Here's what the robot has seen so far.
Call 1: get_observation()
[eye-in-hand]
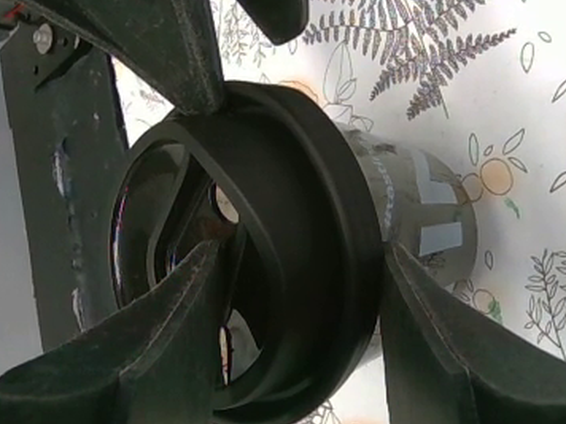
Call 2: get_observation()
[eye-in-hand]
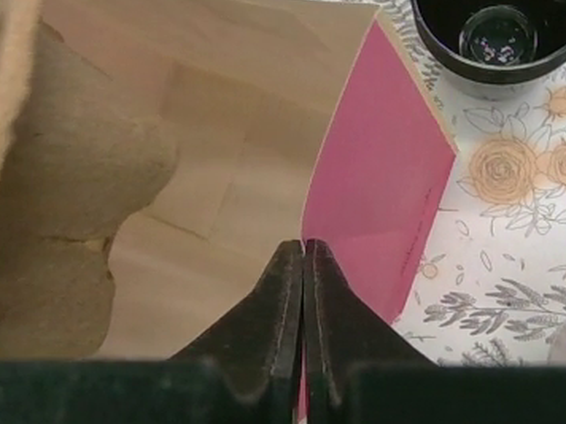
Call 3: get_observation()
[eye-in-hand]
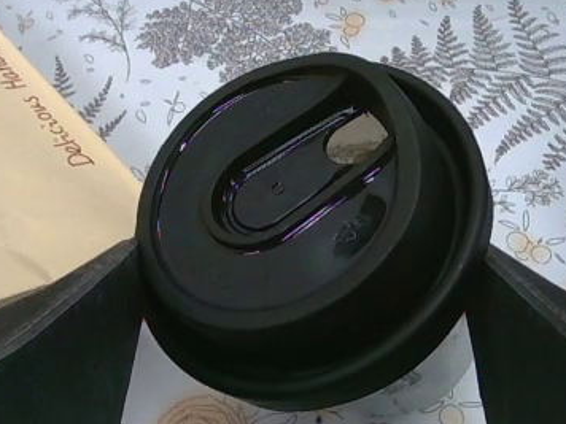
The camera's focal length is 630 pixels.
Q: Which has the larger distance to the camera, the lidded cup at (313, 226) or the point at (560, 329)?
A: The lidded cup at (313, 226)
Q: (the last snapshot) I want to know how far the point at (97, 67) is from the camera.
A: 14.0 in
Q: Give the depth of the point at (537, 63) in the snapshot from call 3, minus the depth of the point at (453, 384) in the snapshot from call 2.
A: 10.3 in
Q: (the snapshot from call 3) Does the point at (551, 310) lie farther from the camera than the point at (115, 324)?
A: No
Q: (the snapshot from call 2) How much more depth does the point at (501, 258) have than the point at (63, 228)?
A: 9.9 in
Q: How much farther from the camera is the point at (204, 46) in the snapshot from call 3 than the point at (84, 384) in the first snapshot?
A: 10.8 in
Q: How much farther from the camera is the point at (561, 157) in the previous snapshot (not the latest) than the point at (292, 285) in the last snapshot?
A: 9.9 in
